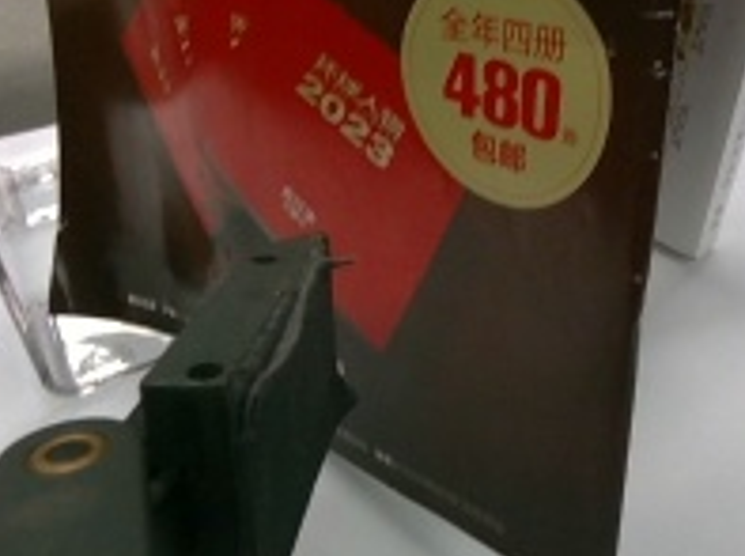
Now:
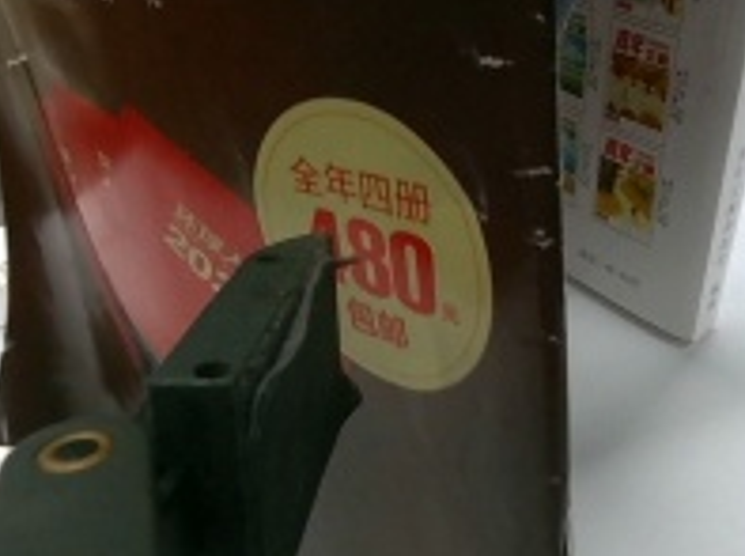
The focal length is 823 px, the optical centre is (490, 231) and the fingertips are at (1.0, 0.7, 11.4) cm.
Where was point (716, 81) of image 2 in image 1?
[737, 13]
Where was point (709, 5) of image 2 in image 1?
out of view
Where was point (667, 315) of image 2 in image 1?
[674, 235]
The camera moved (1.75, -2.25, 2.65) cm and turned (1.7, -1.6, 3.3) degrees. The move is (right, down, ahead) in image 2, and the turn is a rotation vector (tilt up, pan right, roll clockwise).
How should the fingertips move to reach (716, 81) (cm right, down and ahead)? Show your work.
Same point in image 1: (737, 13)
Lens distortion: small
With the camera's turn undone = (737, 13) rotated by (-1.7, 1.6, -3.3) degrees = (748, 23)
Disparity in y = 23 − 81 = -58 px
Pixels from centre = 23 − 231 = -208 px
Depth = (focal length × move down − pixels from centre × move ahead) ÷ disparity = (823 × (-2.25) − (-208) × 2.65) ÷ (-58) = (-1851.75 − (-551.2)) ÷ (-58) = -1300.55 ÷ (-58) = 22.4 cm
Right of the camera = (x − centre x) × depth ÷ focal length = (716 − 490) × 22.4 ÷ 823 = 6.2 cm
Down from the camera = (y − centre y) × depth ÷ focal length = (81 − 231) × 22.4 ÷ 823 = -4.1 cm
From the fingertips = (right, down, depth) − fingertips = (6.2, -4.1, 22.4) − (1.0, 0.7, 11.4) = (5.2, -4.8, 11.0) cm
If I closed now, would that point be between the fingertips? no
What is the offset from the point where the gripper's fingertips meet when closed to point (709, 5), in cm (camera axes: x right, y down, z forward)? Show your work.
Same point in image 1: out of view, so can't triangulate
Estimated depth ≈ 22.1 cm
Right of the camera = (x − centre x) × depth ÷ focal length = (709 − 490) × 22.1 ÷ 823 = 5.9 cm
Down from the camera = (y − centre y) × depth ÷ focal length = (5 − 231) × 22.1 ÷ 823 = -6.1 cm
From the fingertips = (right, down, depth) − fingertips = (5.9, -6.1, 22.1) − (1.0, 0.7, 11.4) = (4.9, -6.8, 10.7) cm
If I closed now, would that point be between the fingertips? no
